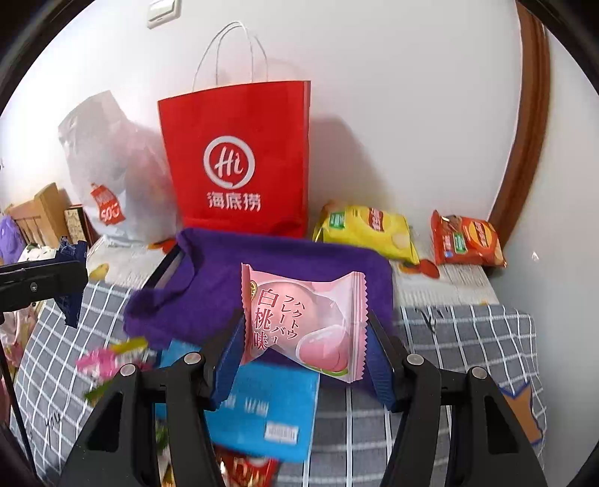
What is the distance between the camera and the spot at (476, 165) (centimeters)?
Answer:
37.7 centimeters.
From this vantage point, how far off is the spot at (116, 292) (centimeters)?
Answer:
28.9 centimeters.
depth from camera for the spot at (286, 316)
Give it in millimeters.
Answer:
104 millimeters.
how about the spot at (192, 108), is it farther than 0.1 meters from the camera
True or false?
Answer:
True.
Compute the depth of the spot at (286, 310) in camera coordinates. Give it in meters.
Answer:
0.106 meters.
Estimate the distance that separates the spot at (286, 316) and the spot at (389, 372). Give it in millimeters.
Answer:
53 millimeters.
